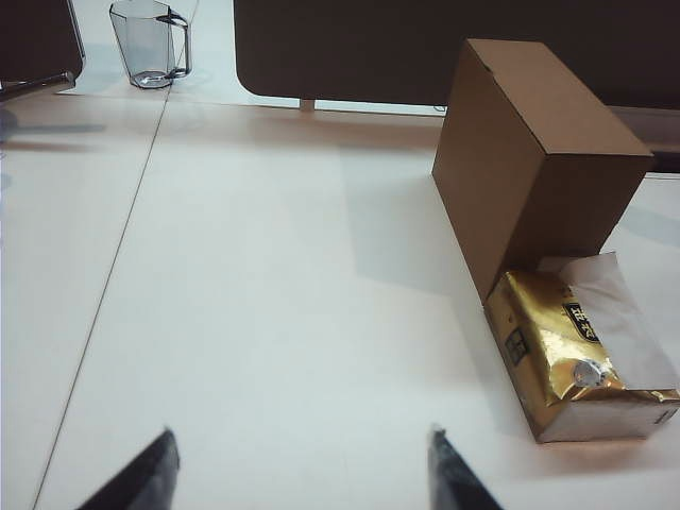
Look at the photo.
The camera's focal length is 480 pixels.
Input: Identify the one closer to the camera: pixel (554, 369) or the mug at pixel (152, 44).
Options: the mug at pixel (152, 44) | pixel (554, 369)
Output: pixel (554, 369)
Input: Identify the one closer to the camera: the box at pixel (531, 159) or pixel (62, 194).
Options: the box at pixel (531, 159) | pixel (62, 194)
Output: the box at pixel (531, 159)
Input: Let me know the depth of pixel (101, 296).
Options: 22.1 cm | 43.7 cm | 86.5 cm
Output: 43.7 cm
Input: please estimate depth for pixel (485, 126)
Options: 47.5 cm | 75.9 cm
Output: 47.5 cm
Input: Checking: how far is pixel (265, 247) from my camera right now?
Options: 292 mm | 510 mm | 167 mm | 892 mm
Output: 510 mm
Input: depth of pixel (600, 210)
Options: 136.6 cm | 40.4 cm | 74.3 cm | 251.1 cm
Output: 40.4 cm
